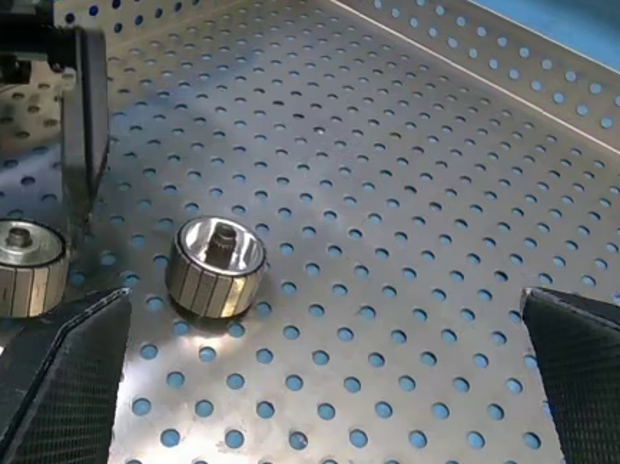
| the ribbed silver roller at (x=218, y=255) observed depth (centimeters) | 20.6 |
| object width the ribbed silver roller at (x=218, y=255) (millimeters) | 33 |
